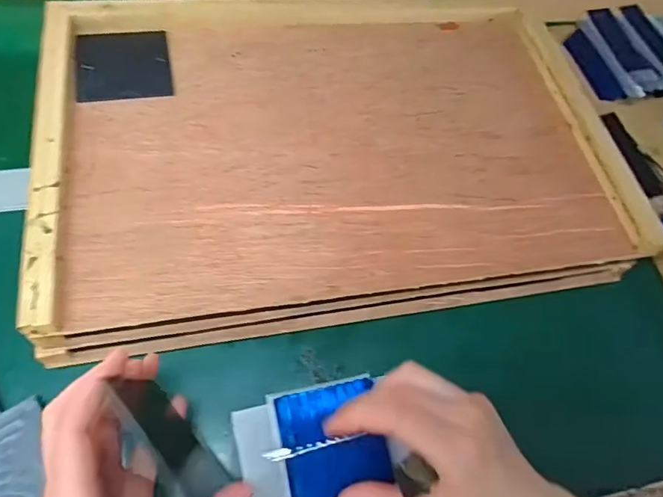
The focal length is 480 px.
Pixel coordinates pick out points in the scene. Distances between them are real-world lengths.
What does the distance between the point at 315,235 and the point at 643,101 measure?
0.420m

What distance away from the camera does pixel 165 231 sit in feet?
1.154

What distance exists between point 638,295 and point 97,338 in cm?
46.3

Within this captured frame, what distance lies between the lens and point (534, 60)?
491mm

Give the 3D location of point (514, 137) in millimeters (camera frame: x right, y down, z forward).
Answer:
(168, -102, 449)

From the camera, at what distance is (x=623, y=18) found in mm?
565

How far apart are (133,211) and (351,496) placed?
246 mm

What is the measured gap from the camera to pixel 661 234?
0.404m

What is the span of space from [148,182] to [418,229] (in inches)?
8.47

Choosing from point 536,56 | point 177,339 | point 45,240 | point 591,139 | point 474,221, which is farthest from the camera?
point 536,56

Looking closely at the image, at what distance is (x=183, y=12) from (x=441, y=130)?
0.269 meters

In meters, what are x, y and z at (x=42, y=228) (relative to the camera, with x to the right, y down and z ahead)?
(-0.196, -0.014, 0.319)

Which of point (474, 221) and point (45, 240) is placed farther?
point (474, 221)

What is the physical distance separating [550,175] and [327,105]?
206mm

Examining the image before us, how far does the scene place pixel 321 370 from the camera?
38.1 centimetres

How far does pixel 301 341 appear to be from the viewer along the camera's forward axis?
385 mm

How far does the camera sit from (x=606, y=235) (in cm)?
39.9

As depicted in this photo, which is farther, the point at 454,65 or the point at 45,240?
the point at 454,65

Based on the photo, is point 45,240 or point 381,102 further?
point 381,102

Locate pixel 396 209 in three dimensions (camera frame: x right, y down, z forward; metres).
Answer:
(0.052, -0.031, 0.392)

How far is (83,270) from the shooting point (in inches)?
13.02

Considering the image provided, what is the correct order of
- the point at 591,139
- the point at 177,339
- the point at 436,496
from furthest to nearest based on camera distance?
the point at 591,139, the point at 177,339, the point at 436,496

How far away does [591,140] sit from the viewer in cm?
44.2
